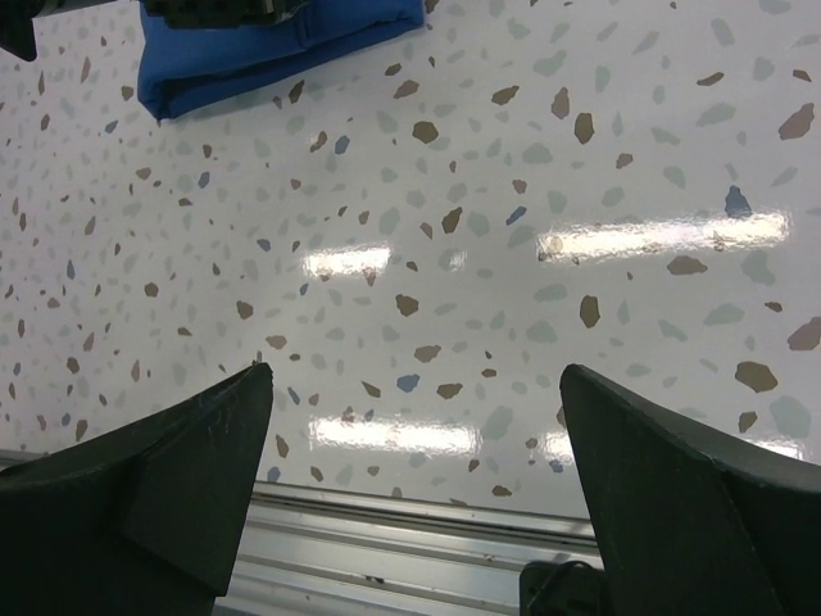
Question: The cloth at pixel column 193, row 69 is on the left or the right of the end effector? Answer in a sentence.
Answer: For alignment with the cloth, the direction of travel is left.

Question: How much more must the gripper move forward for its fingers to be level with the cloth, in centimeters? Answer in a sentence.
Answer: Depth-wise, along the approach, the cloth lies in front of the fingers by 31.5 cm.

